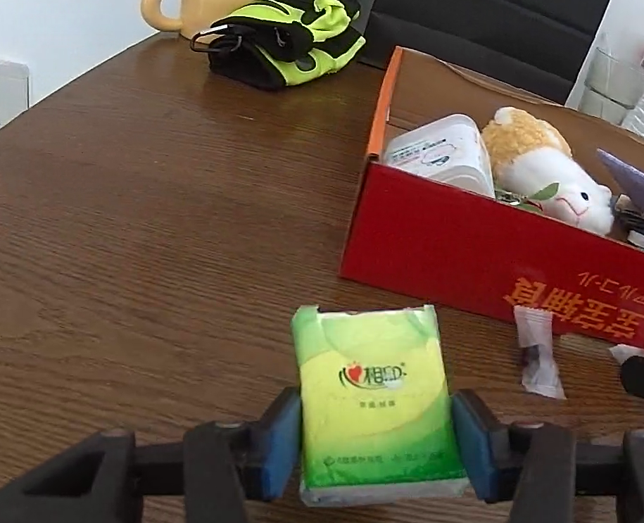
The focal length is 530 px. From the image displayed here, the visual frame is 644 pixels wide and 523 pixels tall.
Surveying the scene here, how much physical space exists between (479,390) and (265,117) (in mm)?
278

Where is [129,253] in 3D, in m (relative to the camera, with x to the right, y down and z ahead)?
(-0.099, -0.005, 0.257)

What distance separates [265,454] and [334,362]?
0.188 ft

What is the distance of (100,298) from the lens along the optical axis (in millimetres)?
230

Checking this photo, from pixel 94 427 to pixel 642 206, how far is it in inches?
16.19

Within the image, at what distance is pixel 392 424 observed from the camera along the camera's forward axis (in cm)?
14.4

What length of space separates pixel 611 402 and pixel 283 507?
179 millimetres

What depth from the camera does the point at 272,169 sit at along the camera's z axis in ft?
1.143

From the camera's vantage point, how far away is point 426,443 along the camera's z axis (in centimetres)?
14.0

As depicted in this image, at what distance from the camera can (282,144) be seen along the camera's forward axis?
0.378m

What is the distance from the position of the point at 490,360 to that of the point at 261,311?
0.375 ft

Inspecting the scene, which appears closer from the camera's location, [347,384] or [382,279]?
[347,384]

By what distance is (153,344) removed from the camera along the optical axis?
0.710 ft

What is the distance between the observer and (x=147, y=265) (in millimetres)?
253

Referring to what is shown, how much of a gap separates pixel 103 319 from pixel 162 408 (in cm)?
5.5

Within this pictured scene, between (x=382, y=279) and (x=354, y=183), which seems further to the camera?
(x=354, y=183)

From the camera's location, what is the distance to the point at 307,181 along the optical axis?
13.60 inches

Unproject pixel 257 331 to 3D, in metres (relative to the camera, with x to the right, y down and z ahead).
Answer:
(-0.029, 0.031, 0.234)

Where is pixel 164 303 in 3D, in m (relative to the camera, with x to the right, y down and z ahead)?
(-0.073, 0.019, 0.236)

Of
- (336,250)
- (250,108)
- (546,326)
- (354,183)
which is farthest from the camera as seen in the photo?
(250,108)

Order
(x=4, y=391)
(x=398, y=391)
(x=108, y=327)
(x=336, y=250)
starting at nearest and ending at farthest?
1. (x=398, y=391)
2. (x=4, y=391)
3. (x=108, y=327)
4. (x=336, y=250)

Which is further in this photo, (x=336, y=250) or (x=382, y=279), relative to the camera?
(x=336, y=250)

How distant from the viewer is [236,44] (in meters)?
0.437
